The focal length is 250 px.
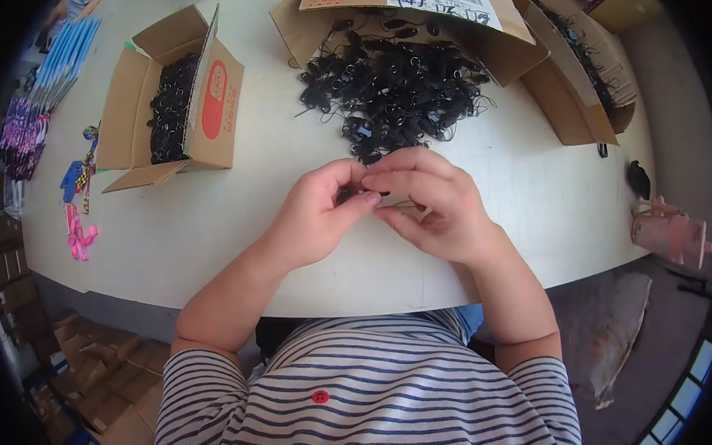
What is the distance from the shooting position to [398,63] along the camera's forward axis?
0.233 m

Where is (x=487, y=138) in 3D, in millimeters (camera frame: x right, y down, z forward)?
(164, -106, 263)

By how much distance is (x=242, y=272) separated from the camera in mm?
206

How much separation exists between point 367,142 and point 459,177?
4.75 inches

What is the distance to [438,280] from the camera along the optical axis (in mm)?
284

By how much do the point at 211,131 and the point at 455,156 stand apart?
0.273m

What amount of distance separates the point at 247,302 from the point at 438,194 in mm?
201

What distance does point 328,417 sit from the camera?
0.149 m

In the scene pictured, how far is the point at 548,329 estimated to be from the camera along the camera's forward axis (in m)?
0.221

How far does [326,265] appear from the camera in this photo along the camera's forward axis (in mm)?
288

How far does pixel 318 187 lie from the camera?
7.87 inches

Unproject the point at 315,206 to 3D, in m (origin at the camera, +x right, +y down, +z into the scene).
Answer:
(-0.033, -0.013, 0.198)

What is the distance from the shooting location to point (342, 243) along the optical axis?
285 millimetres

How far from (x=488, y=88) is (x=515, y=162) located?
104 mm

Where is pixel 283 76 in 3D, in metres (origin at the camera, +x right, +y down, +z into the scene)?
(-0.090, -0.183, 0.260)

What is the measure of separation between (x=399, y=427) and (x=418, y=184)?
0.199 m

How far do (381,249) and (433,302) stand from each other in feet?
0.317

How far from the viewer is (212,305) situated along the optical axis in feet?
0.742
